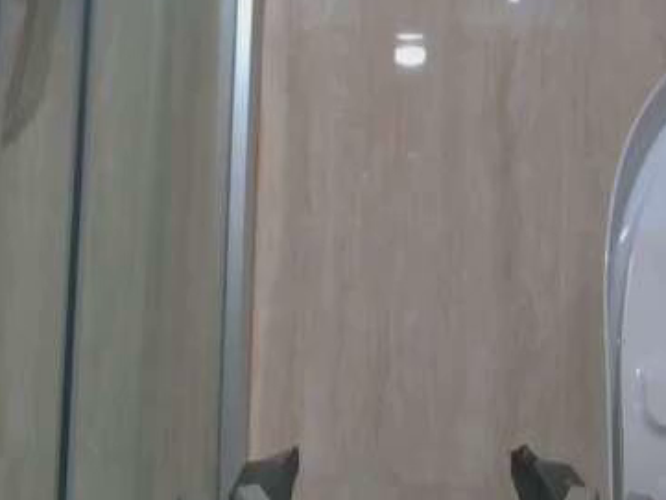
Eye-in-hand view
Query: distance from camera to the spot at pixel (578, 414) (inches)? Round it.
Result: Close to 31 in.
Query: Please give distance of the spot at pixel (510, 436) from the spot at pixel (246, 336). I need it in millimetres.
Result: It comes to 397 mm.
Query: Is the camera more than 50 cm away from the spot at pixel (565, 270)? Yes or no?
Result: Yes.
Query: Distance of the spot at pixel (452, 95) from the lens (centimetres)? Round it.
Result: Approximately 91 cm.
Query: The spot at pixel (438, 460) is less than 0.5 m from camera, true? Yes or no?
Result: No.
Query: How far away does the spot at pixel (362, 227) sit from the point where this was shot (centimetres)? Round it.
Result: About 91 cm from the camera.
